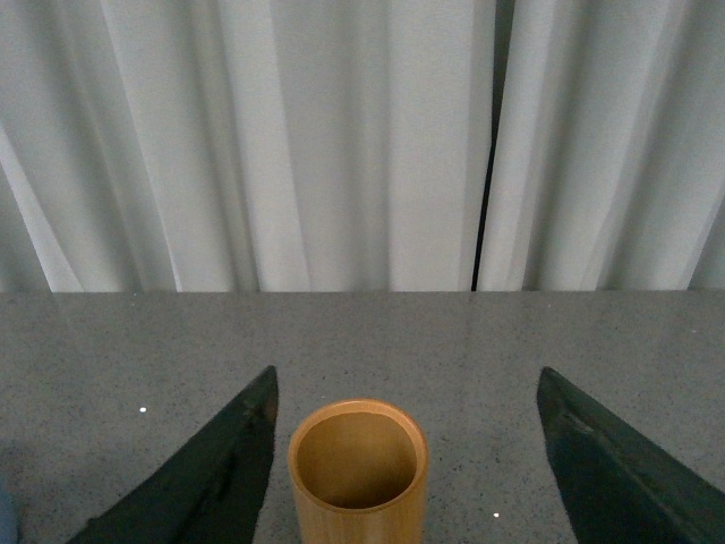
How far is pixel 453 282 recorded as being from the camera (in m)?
0.663

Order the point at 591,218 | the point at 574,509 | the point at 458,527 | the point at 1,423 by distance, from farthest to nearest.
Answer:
the point at 591,218 → the point at 1,423 → the point at 458,527 → the point at 574,509

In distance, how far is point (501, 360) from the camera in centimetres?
53.2

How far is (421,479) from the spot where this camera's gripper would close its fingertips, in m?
0.181

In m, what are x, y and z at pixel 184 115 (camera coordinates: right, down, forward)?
(-0.215, -0.196, 0.540)

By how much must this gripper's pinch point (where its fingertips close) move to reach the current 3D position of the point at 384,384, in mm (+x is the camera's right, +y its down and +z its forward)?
(16, 96, 400)

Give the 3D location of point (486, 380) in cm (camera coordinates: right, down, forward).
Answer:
(13.8, 11.5, 50.4)

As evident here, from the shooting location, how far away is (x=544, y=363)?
1.730 feet

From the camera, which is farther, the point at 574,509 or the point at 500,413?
the point at 500,413

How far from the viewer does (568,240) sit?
0.640m

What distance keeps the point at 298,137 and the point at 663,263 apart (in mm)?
551

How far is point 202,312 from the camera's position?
63.1 centimetres

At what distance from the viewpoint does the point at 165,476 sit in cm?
6.7

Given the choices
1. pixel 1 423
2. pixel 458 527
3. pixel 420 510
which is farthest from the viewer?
pixel 1 423

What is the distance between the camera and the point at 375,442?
30.7cm

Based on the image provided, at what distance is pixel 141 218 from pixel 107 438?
350 mm

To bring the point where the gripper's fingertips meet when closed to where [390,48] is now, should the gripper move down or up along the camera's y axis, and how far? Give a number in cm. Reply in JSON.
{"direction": "up", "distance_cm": 28.0}

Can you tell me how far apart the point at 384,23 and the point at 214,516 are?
0.542 m

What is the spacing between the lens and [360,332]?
1.920 feet

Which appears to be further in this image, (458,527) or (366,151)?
(366,151)

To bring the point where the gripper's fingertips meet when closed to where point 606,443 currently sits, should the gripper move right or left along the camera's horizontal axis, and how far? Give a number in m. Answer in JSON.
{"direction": "right", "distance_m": 0.033}

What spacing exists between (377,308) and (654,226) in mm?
418

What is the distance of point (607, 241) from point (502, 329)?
205 millimetres

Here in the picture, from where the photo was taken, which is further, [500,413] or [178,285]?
[178,285]

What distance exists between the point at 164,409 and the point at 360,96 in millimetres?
423

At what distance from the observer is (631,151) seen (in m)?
0.556

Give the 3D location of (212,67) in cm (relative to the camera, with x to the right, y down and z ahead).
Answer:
(-18.2, -25.4, 54.0)
